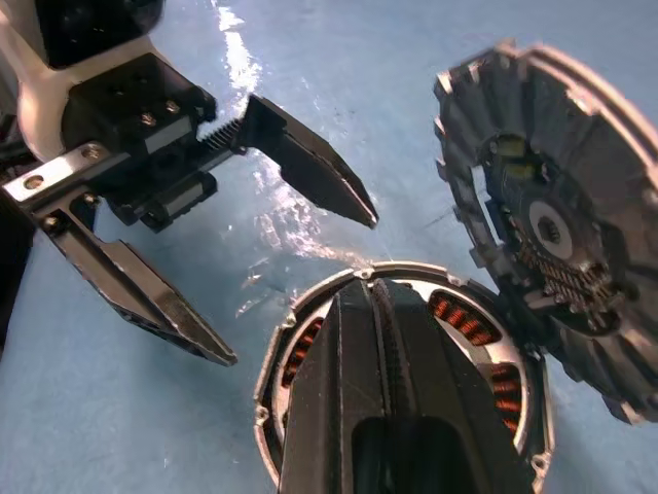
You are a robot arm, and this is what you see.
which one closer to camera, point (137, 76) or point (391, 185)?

Point (137, 76) sits closer.

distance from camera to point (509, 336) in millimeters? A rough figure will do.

The camera is 126 mm from point (509, 336).

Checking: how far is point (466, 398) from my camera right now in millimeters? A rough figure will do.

63 mm, roughly.

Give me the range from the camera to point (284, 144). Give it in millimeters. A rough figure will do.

Somewhere near 167 mm.

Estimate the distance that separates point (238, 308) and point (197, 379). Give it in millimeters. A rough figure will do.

approx 38 mm

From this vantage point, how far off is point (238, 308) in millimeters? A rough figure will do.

Its depth is about 203 mm.

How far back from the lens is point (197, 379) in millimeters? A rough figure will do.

About 181 mm from the camera.

